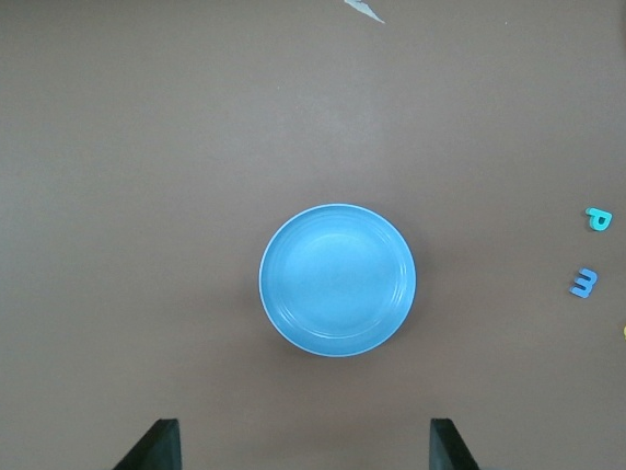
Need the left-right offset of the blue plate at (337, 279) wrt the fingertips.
1.6 cm to the right
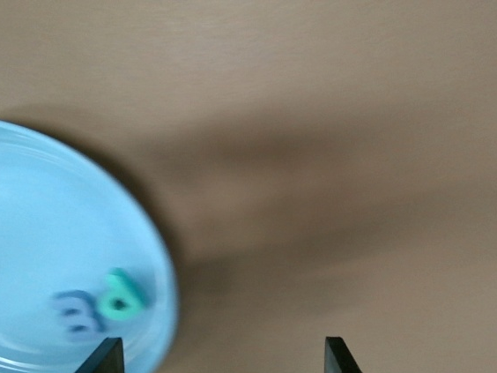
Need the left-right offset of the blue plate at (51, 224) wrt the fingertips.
10.6 cm to the left
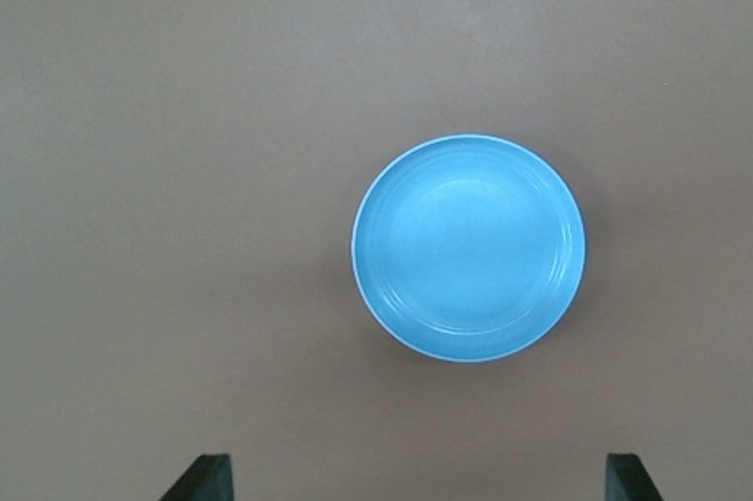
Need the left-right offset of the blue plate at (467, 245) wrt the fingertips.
1.6 cm to the right
